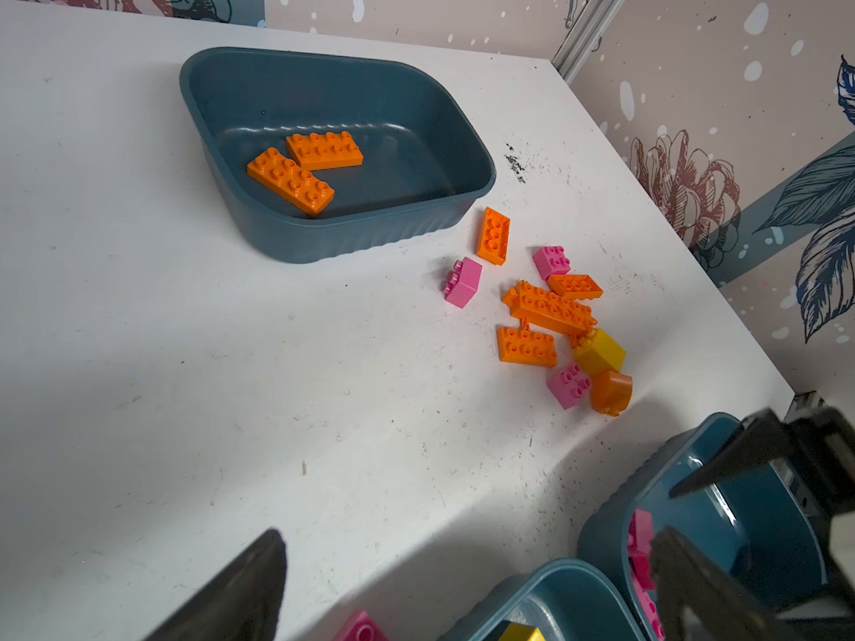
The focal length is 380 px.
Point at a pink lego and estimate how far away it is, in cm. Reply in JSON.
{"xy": [464, 274], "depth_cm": 34.9}
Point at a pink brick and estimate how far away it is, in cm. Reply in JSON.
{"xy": [550, 260], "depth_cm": 43.5}
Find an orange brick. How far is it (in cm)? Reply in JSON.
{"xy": [269, 169], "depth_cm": 32.3}
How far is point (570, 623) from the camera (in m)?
0.273
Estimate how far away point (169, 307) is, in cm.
25.6
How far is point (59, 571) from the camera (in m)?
0.186
